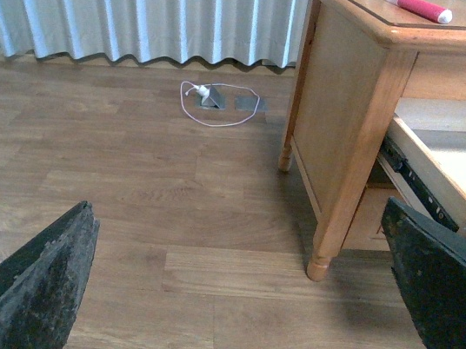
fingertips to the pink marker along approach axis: 0.347 m
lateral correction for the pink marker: right
